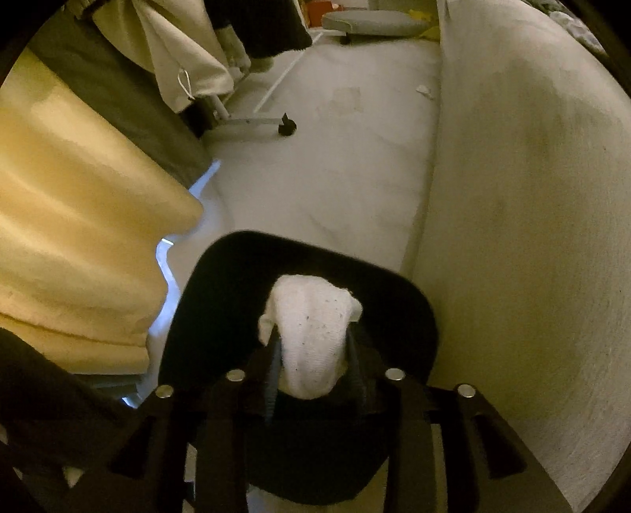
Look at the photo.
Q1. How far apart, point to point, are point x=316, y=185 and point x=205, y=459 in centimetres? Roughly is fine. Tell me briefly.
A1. Somewhere around 54 cm.

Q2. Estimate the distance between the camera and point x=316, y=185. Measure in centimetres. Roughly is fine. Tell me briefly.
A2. About 53 cm from the camera.

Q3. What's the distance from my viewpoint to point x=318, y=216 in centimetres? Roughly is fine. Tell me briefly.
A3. Depth: 51 cm.

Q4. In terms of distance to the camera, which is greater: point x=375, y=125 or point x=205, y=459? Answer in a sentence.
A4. I'd go with point x=375, y=125.

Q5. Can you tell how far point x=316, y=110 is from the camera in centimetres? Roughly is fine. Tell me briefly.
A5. 60 cm from the camera.

